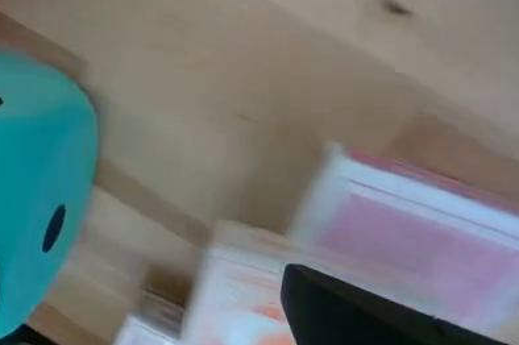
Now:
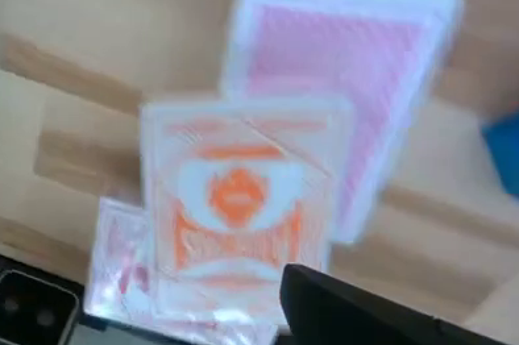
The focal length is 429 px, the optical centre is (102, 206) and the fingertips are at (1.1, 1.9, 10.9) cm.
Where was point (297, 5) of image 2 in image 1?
[389, 203]
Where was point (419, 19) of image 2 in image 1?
[518, 247]
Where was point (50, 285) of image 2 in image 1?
out of view
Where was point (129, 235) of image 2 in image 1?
out of view
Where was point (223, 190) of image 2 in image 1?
out of view
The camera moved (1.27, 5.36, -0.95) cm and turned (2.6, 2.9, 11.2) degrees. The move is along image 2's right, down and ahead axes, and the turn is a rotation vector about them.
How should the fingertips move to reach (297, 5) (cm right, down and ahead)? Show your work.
Same point in image 1: (389, 203)
Lens distortion: small
Without the rotation = (389, 203) rotated by (-2.6, -2.9, -11.2) degrees = (354, 170)
Shift in y = 170 - 5 = 165 px
Pixels from centre = 170 - 206 = -36 px
Depth = (focal length · move down - pixels from centre · move ahead) / shift = (429 · 5.36 - (-36) · (-0.95)) / 165 = (2299.44 - 34.2) / 165 = 2265.24 / 165 = 13.7 cm
Right of the camera = (x - centre x) · depth / focal length = (297 - 102) · 13.7 / 429 = 6.2 cm
Down from the camera = (y - centre y) · depth / focal length = (5 - 206) · 13.7 / 429 = -6.4 cm
Offset = (right, down, depth) - fingertips = (6.2, -6.4, 13.7) - (1.1, 1.9, 10.9) = (5.1, -8.3, 2.8) cm
Between the fingers? no
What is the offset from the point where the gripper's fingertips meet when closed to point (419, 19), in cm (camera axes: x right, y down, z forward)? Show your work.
Same point in image 1: (518, 247)
Lens distortion: small
Without the rotation = (518, 247) rotated by (-2.6, -2.9, -11.2) degrees = (480, 188)
Shift in y = 188 - 19 = 169 px
Pixels from centre = 188 - 206 = -18 px
Depth = (focal length · move down - pixels from centre · move ahead) / shift = (429 · 5.36 - (-18) · (-0.95)) / 169 = (2299.44 - 17.1) / 169 = 2282.34 / 169 = 13.5 cm
Right of the camera ≈ 10.1 cm
Down from the camera ≈ -6.0 cm
Offset = (right, down, depth) - fingertips = (10.1, -6.0, 13.5) - (1.1, 1.9, 10.9) = (9.0, -7.9, 2.6) cm
Between the fingers? no
